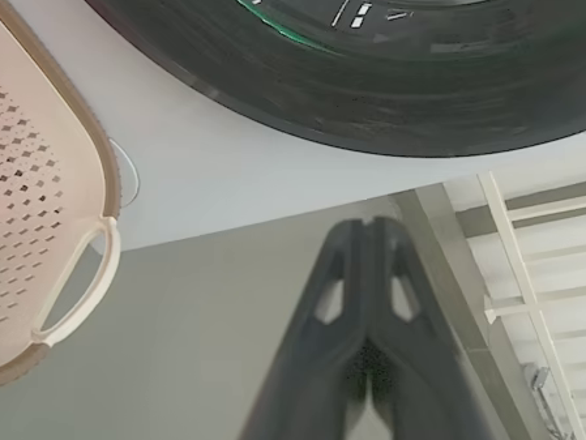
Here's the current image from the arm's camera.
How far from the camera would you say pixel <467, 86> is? Approximately 15.3in
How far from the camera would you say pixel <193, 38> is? Approximately 15.9in
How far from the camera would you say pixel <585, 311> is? Approximately 77.5in
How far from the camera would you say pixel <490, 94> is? Approximately 15.2in
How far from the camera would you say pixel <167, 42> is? Approximately 16.2in
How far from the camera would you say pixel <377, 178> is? Approximately 20.7in
